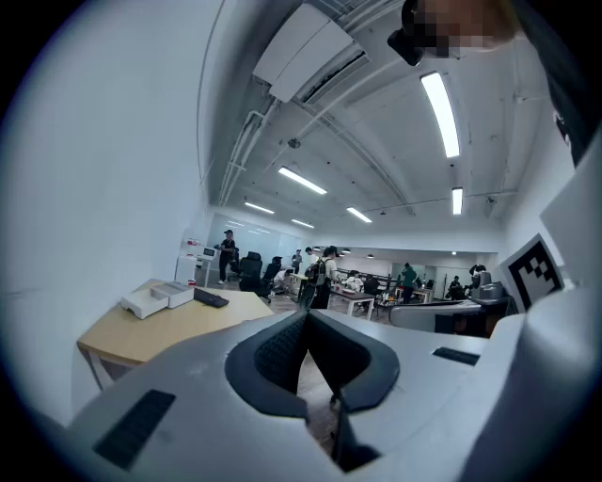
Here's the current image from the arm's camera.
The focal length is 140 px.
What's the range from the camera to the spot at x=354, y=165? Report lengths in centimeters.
That's 304 centimeters.
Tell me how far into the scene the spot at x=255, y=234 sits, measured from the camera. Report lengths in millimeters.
Close to 5481 millimeters.
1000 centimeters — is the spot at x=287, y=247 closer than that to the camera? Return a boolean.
True
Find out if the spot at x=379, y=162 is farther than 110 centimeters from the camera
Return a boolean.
True
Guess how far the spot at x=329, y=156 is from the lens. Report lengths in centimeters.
It's 298 centimeters away.
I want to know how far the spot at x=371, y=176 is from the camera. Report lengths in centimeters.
That's 327 centimeters.
